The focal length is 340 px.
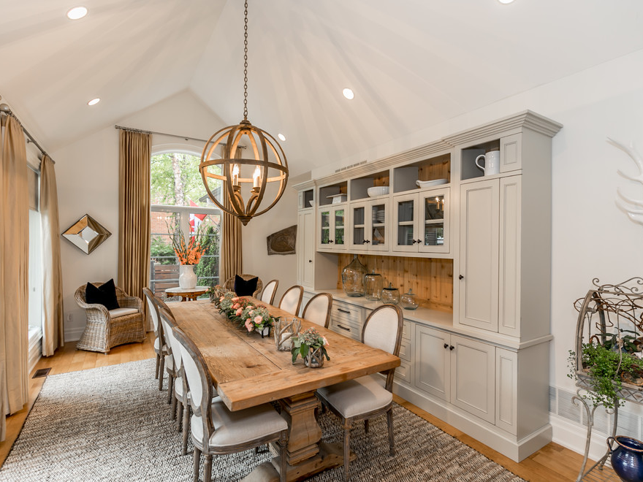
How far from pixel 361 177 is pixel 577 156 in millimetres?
2138

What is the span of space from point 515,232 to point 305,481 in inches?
83.5

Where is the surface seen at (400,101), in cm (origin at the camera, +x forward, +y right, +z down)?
(341, 79, -141)

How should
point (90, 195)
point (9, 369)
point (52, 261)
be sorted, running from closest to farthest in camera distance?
point (9, 369)
point (52, 261)
point (90, 195)

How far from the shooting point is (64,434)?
255cm

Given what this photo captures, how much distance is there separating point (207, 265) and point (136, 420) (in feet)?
11.3

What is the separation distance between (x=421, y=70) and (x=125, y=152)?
4.58 metres

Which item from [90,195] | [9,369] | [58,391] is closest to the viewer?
[9,369]

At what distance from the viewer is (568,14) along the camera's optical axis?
2080 mm

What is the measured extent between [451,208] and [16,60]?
341 centimetres

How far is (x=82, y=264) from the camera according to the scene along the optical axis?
5048mm

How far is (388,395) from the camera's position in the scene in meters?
2.27

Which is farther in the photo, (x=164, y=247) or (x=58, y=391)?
(x=164, y=247)

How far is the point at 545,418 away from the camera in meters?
2.49

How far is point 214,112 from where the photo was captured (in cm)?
603

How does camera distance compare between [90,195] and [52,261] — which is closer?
[52,261]

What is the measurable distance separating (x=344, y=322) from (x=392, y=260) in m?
0.94

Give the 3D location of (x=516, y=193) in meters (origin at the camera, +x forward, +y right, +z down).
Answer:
(2.35, 1.36, -0.33)

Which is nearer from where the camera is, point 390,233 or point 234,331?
point 234,331

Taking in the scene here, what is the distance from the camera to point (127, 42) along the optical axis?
3108 mm

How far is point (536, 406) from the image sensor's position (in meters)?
2.43

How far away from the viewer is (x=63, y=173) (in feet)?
16.3

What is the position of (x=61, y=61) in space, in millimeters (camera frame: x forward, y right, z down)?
(2720, -2082, -1434)
